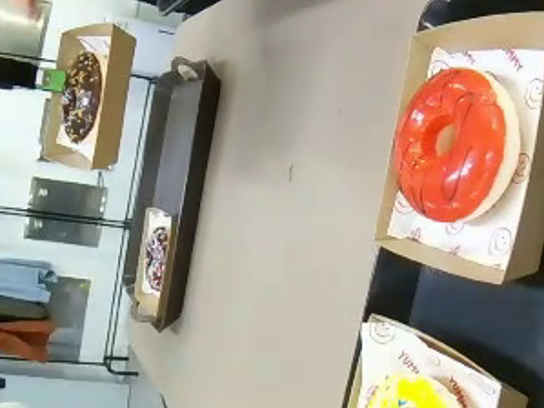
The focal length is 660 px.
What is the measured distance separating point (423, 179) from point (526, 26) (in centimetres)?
10.7

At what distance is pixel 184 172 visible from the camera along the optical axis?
954 millimetres

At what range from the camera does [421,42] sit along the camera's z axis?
416 mm

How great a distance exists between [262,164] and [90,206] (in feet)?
12.228

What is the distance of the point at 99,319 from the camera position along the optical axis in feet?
14.150

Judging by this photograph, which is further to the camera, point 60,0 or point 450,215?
point 60,0

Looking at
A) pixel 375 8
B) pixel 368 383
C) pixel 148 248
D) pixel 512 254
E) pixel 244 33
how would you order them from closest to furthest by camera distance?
pixel 512 254 → pixel 368 383 → pixel 375 8 → pixel 244 33 → pixel 148 248

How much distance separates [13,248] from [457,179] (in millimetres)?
4131

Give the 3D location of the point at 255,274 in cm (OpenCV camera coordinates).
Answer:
(-1.7, 7.3, 69.0)

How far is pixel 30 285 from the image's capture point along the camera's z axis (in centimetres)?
400.4

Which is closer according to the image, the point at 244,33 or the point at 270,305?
the point at 270,305

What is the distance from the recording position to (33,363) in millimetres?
4102

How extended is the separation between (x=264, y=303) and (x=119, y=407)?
407.9 centimetres

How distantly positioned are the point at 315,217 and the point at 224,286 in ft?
0.716

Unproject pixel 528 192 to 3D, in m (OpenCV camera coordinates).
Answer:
(0.131, -0.008, 0.321)

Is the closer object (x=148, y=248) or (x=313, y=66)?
(x=313, y=66)

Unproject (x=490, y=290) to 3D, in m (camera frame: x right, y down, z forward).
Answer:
(0.128, 0.048, 0.371)

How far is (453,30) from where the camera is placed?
389 millimetres

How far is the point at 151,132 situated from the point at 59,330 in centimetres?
340.0

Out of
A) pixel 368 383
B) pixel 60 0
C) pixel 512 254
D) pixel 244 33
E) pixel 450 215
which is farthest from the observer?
pixel 60 0

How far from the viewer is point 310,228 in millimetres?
593

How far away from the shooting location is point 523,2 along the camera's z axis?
0.371m

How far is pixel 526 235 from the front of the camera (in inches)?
12.74
